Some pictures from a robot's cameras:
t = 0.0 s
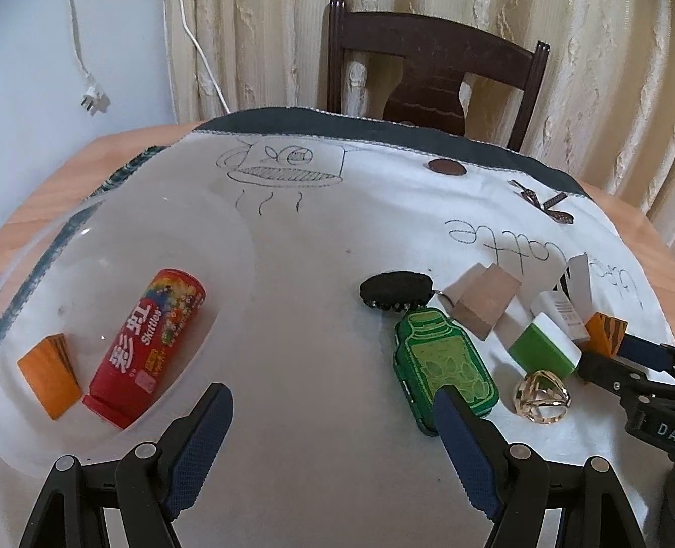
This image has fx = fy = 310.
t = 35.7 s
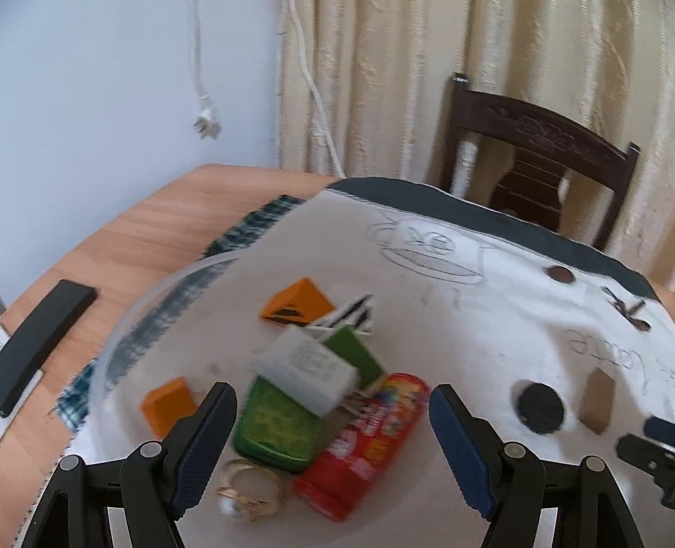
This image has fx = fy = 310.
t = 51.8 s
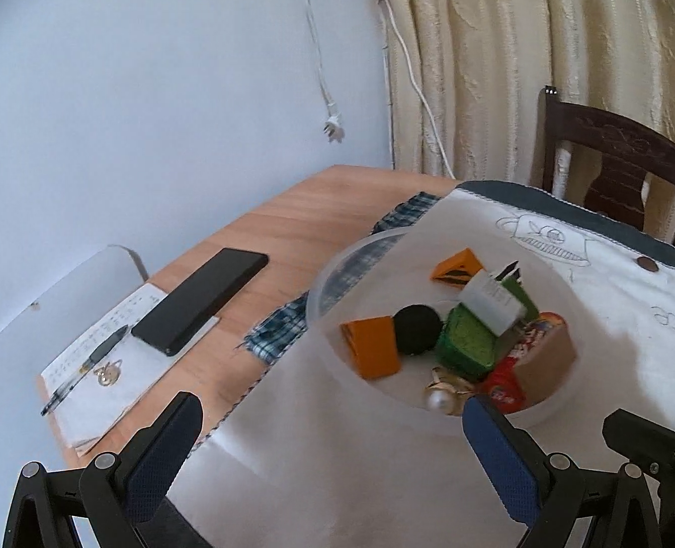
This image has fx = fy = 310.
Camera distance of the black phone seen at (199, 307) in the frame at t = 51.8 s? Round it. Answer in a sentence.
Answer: The distance between the lens and the black phone seen at (199, 307) in the frame at t = 51.8 s is 0.28 metres.
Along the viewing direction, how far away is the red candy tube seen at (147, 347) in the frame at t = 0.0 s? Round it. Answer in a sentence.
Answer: The estimated depth of the red candy tube seen at (147, 347) in the frame at t = 0.0 s from the camera is 0.12 metres.
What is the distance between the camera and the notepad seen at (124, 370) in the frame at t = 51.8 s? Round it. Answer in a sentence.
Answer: Relative to the camera, the notepad seen at (124, 370) in the frame at t = 51.8 s sits at a depth of 0.22 metres.
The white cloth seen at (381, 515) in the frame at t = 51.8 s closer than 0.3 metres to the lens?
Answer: yes
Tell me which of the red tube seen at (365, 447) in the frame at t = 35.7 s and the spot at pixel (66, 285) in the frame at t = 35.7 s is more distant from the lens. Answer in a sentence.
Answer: In terms of distance to the camera, between the red tube seen at (365, 447) in the frame at t = 35.7 s and the spot at pixel (66, 285) in the frame at t = 35.7 s the larger belongs to the spot at pixel (66, 285) in the frame at t = 35.7 s.
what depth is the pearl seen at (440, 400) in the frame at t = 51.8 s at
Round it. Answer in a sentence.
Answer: By my estimate, the pearl seen at (440, 400) in the frame at t = 51.8 s is 0.16 metres from the camera.
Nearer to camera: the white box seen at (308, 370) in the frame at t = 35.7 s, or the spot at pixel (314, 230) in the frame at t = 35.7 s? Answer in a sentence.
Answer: Of the two, the white box seen at (308, 370) in the frame at t = 35.7 s and the spot at pixel (314, 230) in the frame at t = 35.7 s, the one nearest the camera is the white box seen at (308, 370) in the frame at t = 35.7 s.
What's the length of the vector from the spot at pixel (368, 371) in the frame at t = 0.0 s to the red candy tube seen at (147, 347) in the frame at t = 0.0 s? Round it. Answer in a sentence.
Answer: Measured in 3D, the distance from the spot at pixel (368, 371) in the frame at t = 0.0 s to the red candy tube seen at (147, 347) in the frame at t = 0.0 s is 0.11 metres.
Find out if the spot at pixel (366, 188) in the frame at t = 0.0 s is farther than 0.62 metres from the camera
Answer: no
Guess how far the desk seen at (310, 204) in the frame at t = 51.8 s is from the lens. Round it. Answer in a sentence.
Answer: The desk seen at (310, 204) in the frame at t = 51.8 s has a depth from the camera of 0.48 metres.
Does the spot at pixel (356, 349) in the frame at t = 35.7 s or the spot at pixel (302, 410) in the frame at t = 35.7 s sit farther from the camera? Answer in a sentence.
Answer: Between the spot at pixel (356, 349) in the frame at t = 35.7 s and the spot at pixel (302, 410) in the frame at t = 35.7 s, the one lying at greater depth is the spot at pixel (356, 349) in the frame at t = 35.7 s.
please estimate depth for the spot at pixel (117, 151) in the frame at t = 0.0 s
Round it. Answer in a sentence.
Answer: The depth of the spot at pixel (117, 151) in the frame at t = 0.0 s is 0.36 metres.
